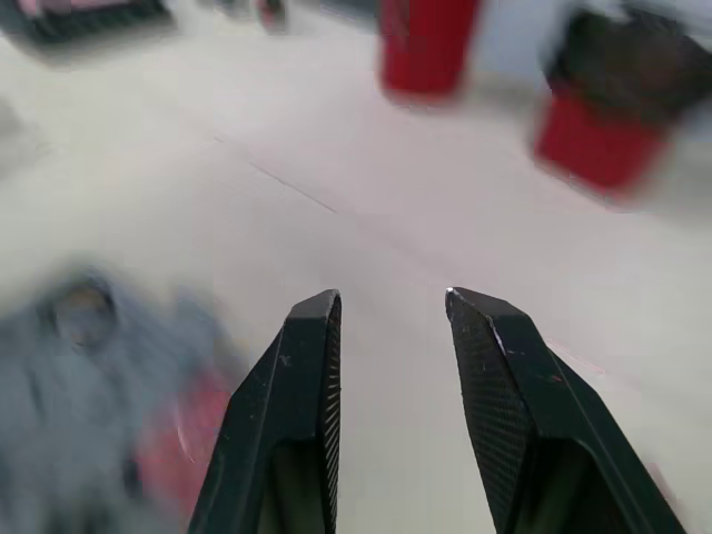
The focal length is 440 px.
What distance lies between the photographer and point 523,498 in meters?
0.062

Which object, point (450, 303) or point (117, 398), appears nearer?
point (450, 303)

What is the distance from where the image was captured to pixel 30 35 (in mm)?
542

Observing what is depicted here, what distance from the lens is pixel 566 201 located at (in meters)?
0.418

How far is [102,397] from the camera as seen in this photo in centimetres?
24.6

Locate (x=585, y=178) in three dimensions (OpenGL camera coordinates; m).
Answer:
(0.227, 0.086, -0.420)

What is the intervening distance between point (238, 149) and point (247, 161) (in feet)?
0.076

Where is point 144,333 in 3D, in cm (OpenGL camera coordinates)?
(-13.3, -4.2, -27.4)

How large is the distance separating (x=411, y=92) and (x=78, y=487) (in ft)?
1.608

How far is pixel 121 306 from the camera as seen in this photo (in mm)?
286

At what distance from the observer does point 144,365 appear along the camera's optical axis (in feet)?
0.851

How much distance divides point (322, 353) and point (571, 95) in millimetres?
416

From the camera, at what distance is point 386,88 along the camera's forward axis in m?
0.539

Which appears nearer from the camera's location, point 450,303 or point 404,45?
point 450,303

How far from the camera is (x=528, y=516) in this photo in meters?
0.063

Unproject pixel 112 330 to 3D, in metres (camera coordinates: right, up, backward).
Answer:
(-0.153, -0.041, -0.274)

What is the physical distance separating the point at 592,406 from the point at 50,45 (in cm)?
71.8

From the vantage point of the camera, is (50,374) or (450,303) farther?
(50,374)

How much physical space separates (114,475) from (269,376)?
0.682 feet

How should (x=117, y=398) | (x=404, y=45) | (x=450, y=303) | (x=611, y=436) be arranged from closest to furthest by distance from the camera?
1. (x=611, y=436)
2. (x=450, y=303)
3. (x=117, y=398)
4. (x=404, y=45)

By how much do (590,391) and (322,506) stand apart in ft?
0.139

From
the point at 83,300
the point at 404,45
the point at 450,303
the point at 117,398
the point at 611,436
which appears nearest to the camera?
the point at 611,436

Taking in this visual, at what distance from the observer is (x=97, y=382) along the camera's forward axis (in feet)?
0.826
